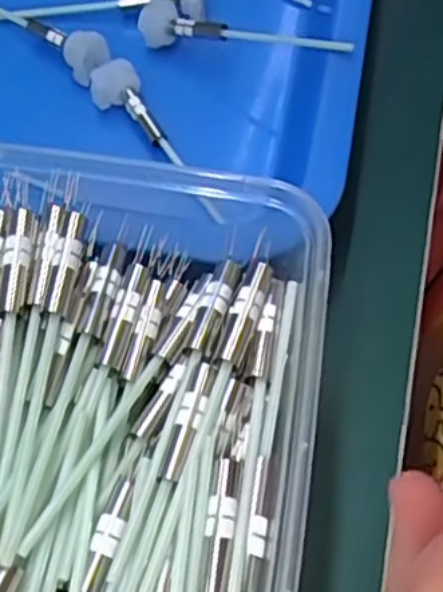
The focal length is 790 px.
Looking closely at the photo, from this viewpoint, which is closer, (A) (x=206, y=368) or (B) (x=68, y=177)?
(A) (x=206, y=368)

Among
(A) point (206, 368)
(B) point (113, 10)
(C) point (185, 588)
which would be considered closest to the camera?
(C) point (185, 588)

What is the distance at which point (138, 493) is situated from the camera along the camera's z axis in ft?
0.568

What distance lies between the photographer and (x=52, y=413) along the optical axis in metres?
0.183

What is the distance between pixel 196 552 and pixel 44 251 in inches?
3.24

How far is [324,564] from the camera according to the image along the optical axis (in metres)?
0.223

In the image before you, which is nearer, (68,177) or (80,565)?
(80,565)

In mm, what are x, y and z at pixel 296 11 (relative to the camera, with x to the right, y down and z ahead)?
(32, -121, 328)

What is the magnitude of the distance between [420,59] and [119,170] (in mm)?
163

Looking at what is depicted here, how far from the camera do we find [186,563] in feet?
0.529

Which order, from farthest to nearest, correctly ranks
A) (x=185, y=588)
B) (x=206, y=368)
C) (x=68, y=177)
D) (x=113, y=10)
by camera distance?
(x=113, y=10), (x=68, y=177), (x=206, y=368), (x=185, y=588)

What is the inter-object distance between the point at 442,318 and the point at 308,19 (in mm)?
759

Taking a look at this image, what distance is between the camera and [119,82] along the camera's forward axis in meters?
0.288

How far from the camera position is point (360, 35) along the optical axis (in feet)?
0.871

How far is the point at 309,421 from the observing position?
0.168 m

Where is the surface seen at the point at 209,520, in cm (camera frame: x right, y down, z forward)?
(-0.2, 4.6, 16.4)

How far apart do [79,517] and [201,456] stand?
0.030 meters

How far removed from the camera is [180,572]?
0.161 m

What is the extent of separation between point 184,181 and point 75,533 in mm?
90

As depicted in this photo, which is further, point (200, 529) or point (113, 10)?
point (113, 10)

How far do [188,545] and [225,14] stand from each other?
0.852ft

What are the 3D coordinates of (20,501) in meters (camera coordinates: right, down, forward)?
(-0.043, 0.043, 0.170)

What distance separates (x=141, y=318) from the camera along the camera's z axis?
7.81 inches
